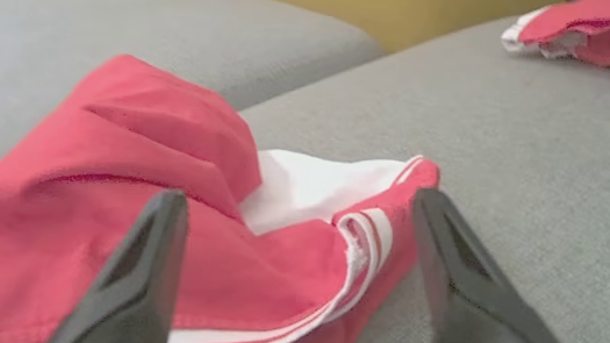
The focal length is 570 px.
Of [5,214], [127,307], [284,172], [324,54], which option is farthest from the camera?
[324,54]

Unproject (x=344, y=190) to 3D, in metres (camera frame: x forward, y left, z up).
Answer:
(0.265, -0.018, -0.009)

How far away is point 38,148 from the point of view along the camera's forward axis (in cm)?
18.1

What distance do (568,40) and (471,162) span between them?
0.607 ft

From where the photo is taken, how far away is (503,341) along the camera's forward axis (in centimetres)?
7.4

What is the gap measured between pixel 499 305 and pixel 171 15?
76.4 centimetres

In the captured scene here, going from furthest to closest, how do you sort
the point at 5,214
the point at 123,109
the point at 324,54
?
the point at 324,54 → the point at 123,109 → the point at 5,214

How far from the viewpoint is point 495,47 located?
1.691ft

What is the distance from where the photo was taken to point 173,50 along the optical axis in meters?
0.660

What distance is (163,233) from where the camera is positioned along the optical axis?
0.091 meters

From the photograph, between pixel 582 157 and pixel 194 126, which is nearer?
pixel 194 126

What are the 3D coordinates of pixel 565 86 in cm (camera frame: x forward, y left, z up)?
(40.4, -18.5, 6.1)

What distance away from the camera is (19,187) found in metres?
0.165

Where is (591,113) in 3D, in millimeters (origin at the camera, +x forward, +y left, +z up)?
(362, -183, 37)

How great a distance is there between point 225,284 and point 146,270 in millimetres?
107

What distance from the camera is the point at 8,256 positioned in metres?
0.163

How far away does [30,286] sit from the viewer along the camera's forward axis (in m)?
0.161

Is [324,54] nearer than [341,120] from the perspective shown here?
No

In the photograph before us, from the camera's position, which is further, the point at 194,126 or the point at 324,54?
the point at 324,54

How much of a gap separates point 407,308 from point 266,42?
0.503 metres

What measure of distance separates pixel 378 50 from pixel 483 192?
1.595 feet

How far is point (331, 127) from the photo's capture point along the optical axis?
0.383 metres
